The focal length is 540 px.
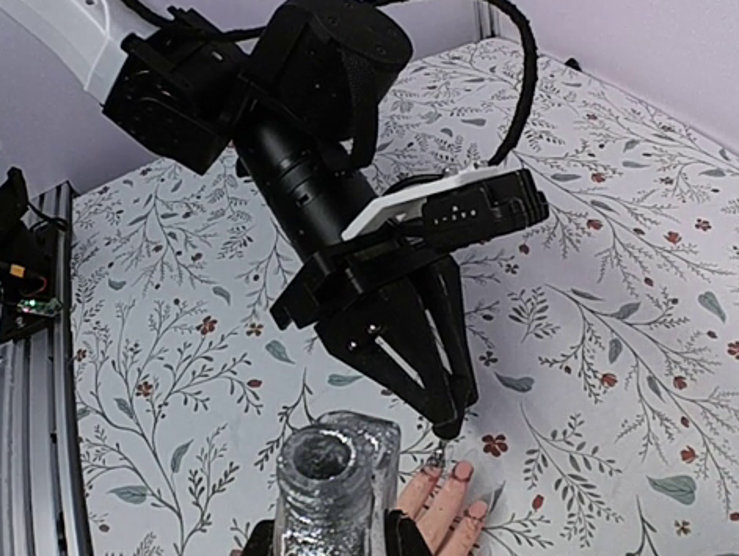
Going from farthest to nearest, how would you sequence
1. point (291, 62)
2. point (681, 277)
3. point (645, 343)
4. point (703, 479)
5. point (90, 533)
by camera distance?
point (681, 277), point (645, 343), point (90, 533), point (703, 479), point (291, 62)

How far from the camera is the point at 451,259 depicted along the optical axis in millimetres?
286

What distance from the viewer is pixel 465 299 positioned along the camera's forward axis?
41.5cm

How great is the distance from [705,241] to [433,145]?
1.005 ft

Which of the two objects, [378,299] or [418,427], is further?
[418,427]

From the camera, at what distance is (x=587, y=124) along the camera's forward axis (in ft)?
1.866

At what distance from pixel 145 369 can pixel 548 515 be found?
326 mm

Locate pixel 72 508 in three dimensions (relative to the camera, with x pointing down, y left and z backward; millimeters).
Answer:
(170, 213, -322)

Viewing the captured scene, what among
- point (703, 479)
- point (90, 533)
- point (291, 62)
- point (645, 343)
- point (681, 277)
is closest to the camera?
point (291, 62)

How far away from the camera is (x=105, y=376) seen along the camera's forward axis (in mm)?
413

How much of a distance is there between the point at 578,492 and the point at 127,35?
36.7 centimetres

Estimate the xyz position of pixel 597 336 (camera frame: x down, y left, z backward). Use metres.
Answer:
(0.043, -0.167, -0.367)

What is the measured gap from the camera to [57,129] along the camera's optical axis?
64.3 cm

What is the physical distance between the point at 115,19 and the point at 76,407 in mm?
316

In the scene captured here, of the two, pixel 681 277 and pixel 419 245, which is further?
pixel 681 277

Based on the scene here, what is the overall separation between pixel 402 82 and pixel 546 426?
54.0 cm

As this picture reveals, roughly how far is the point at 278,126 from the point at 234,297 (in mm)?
211

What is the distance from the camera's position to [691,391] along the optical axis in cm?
31.8

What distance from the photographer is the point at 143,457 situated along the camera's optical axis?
35.1cm

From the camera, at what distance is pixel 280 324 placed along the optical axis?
0.282 metres

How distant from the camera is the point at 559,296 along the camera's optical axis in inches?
15.77

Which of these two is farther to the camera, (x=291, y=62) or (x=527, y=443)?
(x=527, y=443)

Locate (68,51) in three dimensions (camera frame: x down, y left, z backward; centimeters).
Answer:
(-13.3, 17.4, -25.7)
